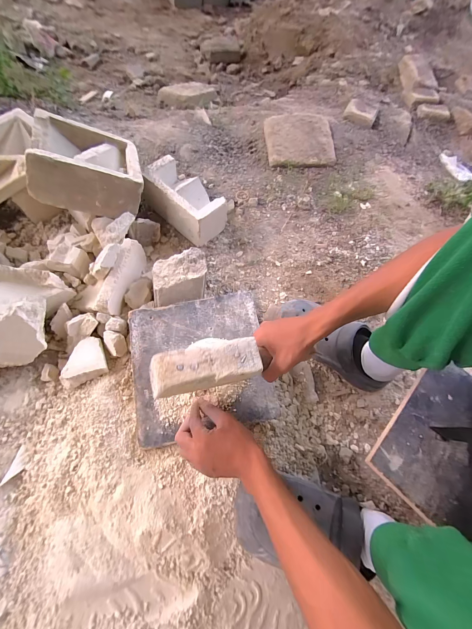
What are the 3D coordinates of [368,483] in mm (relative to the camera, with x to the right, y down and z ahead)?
(251, 319, 488)

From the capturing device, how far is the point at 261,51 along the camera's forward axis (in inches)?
52.89

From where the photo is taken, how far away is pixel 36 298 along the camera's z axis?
47.2 cm

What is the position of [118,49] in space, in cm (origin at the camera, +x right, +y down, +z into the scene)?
(-58.8, -132.3, 129.0)

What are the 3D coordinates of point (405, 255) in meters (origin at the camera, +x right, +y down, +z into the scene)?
(0.232, -0.081, 0.353)

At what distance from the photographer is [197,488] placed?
0.403 m

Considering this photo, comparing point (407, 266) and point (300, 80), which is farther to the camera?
point (300, 80)

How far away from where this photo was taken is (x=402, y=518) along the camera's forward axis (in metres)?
0.466

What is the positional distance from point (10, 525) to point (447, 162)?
1423 mm

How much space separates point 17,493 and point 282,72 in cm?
178.1

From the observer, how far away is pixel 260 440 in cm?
45.7

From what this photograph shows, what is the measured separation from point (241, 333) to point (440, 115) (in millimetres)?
1126

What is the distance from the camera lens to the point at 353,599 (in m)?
0.220

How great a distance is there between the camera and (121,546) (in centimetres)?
35.1

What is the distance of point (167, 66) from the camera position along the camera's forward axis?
4.281 feet

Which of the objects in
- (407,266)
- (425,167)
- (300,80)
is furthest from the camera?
(300,80)

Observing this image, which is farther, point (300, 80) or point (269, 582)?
point (300, 80)

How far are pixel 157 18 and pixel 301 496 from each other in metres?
2.298

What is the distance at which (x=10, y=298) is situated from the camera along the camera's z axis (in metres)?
0.454

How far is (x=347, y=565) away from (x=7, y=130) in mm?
1001

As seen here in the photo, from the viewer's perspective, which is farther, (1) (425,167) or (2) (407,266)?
(1) (425,167)

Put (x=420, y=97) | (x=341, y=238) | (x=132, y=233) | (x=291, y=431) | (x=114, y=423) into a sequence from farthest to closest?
(x=420, y=97), (x=341, y=238), (x=132, y=233), (x=291, y=431), (x=114, y=423)
